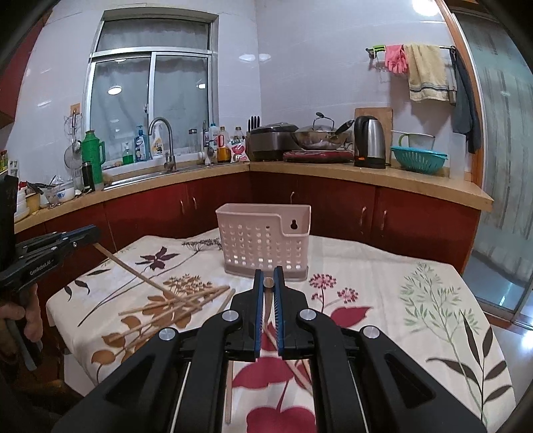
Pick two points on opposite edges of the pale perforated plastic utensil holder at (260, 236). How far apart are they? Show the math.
True span ≈ 17.9 cm
Edge pixels: (221, 241), (308, 242)
Span in the image = √((308 - 221)² + (242 - 241)²) = 87 px
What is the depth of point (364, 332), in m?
0.060
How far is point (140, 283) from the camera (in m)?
0.402
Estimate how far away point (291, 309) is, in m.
0.081
